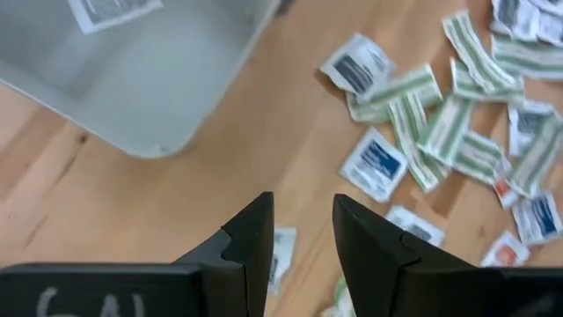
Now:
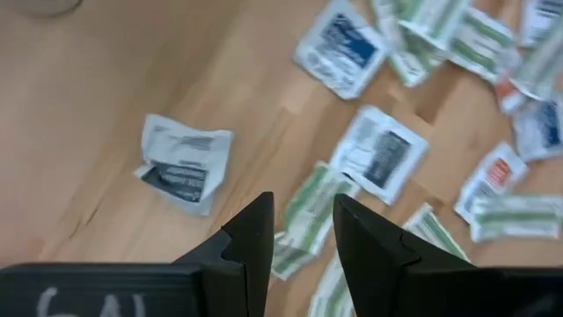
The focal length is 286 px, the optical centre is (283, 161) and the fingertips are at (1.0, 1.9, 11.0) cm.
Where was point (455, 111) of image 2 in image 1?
[464, 207]
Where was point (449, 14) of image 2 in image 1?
[454, 138]
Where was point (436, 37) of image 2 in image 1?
[445, 156]
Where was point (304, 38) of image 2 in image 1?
[348, 158]
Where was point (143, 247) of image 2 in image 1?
out of view
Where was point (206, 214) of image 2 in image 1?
[276, 294]
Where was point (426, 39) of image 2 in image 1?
[437, 157]
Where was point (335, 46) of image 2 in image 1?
[370, 163]
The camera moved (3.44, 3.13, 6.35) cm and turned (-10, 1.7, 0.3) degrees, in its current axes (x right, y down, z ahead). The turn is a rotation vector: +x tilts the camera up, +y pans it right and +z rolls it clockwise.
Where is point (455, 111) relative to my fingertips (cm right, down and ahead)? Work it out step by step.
Same point in image 1: (464, 207)
Lens distortion: small
Corrected for the turn = (464, 207) rotated by (10, -1.7, -0.3) degrees = (450, 155)
Shift in y = 155 - 111 = 44 px
Pixels from centre = 155 - 161 = -6 px
Depth = (focal length * move down - pixels from centre * move ahead) / shift = (286 * 3.13 - (-6) * 6.35) / 44 = (895.18 - (-38.1)) / 44 = 933.28 / 44 = 21.2 cm
Right of the camera: about 12.9 cm
Down from the camera: about -3.7 cm
From the fingertips = (right, down, depth) - fingertips = (12.9, -3.7, 21.2) - (1.0, 1.9, 11.0) = (11.9, -5.6, 10.2) cm
Between the fingers? no
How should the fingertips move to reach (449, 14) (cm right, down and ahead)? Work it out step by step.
Same point in image 1: (454, 138)
Lens distortion: small
Corrected for the turn = (454, 138) rotated by (10, -1.7, -0.3) degrees = (447, 86)
Shift in y = 86 - 14 = 72 px
Pixels from centre = 86 - 161 = -75 px
Depth = (focal length * move down - pixels from centre * move ahead) / shift = (286 * 3.13 - (-75) * 6.35) / 72 = (895.18 - (-476.25)) / 72 = 1371.43 / 72 = 19.0 cm
Right of the camera: about 11.3 cm
Down from the camera: about -9.9 cm
From the fingertips = (right, down, depth) - fingertips = (11.3, -9.9, 19.0) - (1.0, 1.9, 11.0) = (10.3, -11.8, 8.0) cm
Between the fingers? no
